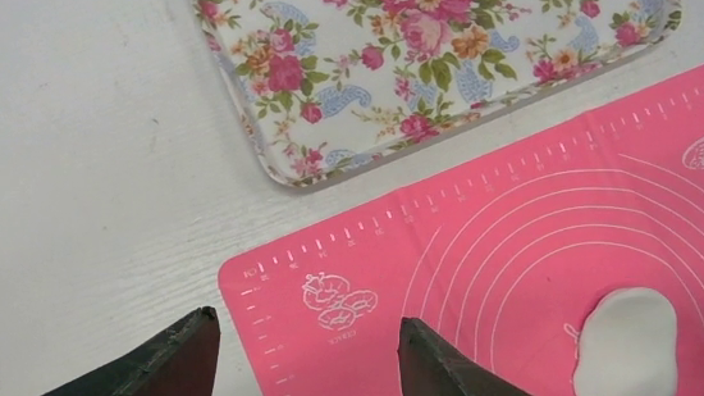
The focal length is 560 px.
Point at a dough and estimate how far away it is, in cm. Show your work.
Position in the image: (627, 369)
Opposite edges: (579, 359), (675, 359)
Size in pixels = 675 - 579 = 96 px
Actual size ~ 5.9 cm
Depth = focal length * actual size / size in pixels = 560 * 5.9 / 96 = 34.4 cm
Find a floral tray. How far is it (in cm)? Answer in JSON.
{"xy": [378, 45], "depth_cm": 36.0}
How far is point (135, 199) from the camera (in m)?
0.35
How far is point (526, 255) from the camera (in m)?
0.36
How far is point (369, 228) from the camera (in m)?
0.35
